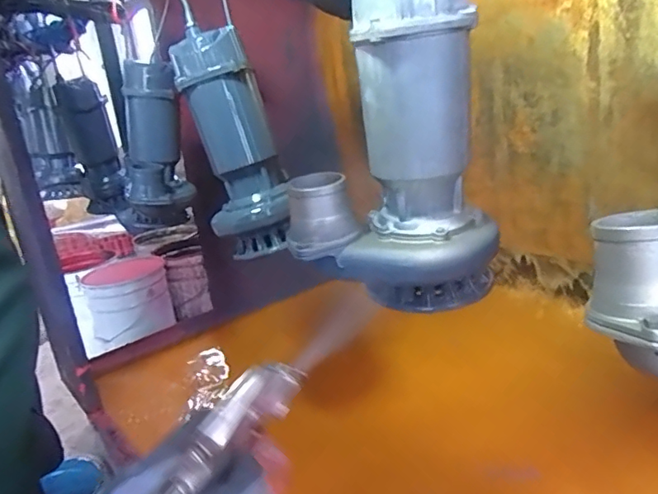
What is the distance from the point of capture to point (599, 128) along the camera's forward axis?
118.6cm

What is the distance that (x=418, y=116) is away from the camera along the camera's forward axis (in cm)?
54.9

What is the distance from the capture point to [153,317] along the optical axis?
1.792 m

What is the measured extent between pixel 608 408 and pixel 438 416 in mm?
398

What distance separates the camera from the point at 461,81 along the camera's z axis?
55.0 cm

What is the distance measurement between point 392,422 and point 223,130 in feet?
2.600

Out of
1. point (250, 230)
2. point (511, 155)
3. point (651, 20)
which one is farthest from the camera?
point (511, 155)

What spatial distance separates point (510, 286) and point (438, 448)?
71.3 centimetres

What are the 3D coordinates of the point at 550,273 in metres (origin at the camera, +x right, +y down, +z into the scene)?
(0.630, 0.074, 1.454)

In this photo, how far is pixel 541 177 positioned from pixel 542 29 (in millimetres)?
360

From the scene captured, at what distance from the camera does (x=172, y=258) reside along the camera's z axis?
1932 mm

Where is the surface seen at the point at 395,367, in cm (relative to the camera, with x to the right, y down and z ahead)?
(18.1, 32.6, 138.4)

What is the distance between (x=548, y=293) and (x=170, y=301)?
132.1 centimetres

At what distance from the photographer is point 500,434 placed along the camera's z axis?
1.186 m

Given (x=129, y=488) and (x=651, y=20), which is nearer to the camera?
(x=129, y=488)

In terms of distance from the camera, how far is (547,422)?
1.200 meters

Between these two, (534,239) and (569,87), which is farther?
(534,239)

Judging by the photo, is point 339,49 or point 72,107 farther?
point 339,49

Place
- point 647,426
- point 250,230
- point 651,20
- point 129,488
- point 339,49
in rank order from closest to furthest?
point 129,488 → point 250,230 → point 651,20 → point 647,426 → point 339,49

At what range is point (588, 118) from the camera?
1198 millimetres

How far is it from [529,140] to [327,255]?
0.943 meters

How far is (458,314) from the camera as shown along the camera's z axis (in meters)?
1.515

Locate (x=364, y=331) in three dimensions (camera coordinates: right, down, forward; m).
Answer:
(0.104, 0.247, 1.488)
